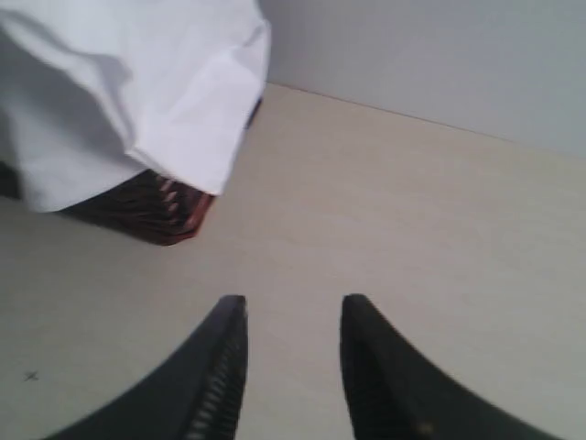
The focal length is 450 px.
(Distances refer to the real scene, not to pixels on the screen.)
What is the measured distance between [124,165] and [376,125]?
0.324 meters

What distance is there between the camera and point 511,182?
1.505ft

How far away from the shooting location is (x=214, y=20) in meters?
0.241

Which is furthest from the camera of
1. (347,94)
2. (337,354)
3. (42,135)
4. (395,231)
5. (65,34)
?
(347,94)

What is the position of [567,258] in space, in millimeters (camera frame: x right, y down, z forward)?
(248, 50, 409)

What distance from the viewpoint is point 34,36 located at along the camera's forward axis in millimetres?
172

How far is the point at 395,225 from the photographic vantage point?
424mm

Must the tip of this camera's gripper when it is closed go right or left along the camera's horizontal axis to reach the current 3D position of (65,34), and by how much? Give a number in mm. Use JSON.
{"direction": "left", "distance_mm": 88}

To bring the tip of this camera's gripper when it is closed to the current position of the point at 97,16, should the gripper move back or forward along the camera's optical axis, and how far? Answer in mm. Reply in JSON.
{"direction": "forward", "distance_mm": 61}

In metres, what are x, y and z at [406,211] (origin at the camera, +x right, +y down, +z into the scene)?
(0.112, 0.008, 0.434)

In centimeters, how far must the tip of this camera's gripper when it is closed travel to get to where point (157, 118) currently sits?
14.7

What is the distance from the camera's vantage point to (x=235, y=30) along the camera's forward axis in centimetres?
25.8

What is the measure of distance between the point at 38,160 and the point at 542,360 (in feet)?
1.224

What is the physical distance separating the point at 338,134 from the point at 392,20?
0.123 meters

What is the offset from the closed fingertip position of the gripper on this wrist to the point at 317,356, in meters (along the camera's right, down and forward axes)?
(0.019, 0.084, 0.229)

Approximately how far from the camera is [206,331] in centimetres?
9.5

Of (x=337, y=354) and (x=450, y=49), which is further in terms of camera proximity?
(x=450, y=49)

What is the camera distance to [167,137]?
0.237 metres

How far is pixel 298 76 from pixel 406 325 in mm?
303

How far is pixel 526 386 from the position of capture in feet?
1.122

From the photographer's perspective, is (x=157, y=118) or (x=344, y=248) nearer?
(x=157, y=118)

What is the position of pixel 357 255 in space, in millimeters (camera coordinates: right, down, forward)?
(60, 47, 403)

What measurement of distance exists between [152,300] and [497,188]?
0.343 metres

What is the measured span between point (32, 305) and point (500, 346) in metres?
0.373

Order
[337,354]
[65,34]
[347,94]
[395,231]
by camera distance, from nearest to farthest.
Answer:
[65,34]
[337,354]
[395,231]
[347,94]

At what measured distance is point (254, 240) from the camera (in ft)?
1.338
